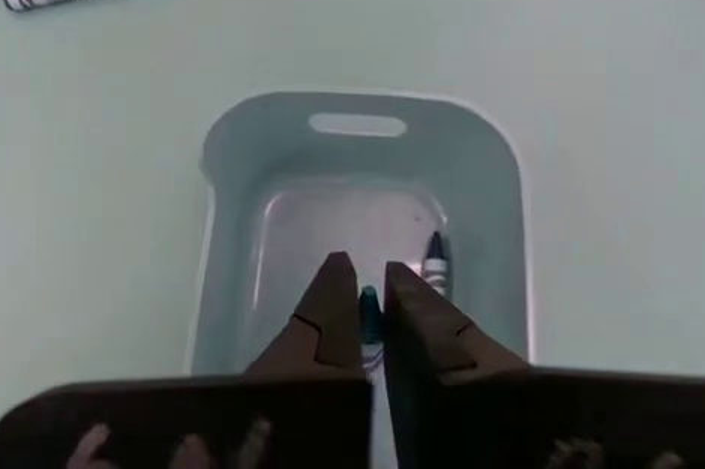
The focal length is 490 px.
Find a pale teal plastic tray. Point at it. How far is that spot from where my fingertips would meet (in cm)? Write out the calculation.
Where the fingertips would meet: pixel (372, 284), depth ≈ 10.9 cm
Pale teal plastic tray: pixel (345, 171), depth ≈ 20.5 cm
Forward = object depth − fingertip depth = 20.5 − 10.9 = 9.6 cm
Right of the fingertips ≈ -0.2 cm
Down from the fingertips ≈ -3.1 cm
Straight-line distance = √(forward² + right² + down²) = √(9.6² + (-0.2)² + (-3.1)²) = 10.1 cm
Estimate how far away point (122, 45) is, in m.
0.236
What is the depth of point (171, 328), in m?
0.198
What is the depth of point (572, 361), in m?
0.188
